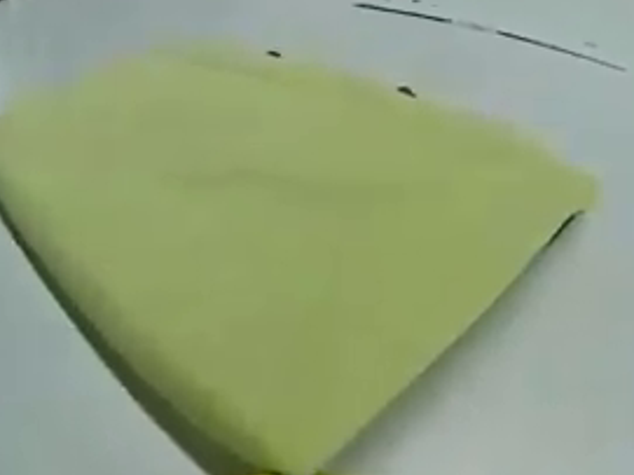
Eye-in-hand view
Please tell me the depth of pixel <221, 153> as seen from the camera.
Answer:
Its depth is about 9.6 in.
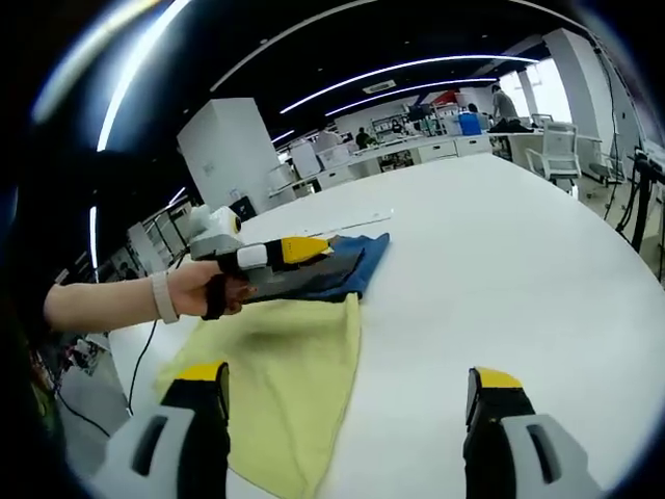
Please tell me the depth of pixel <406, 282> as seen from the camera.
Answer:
Its depth is about 10.5 in.
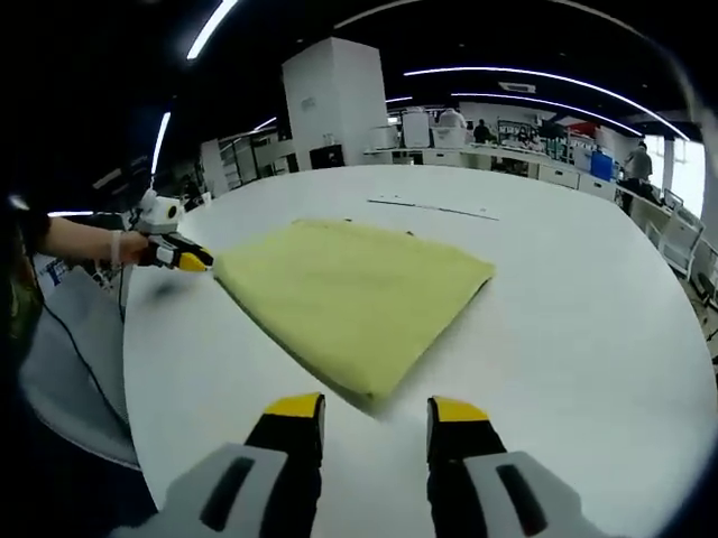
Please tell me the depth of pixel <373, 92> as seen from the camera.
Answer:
Its depth is about 94.6 in.
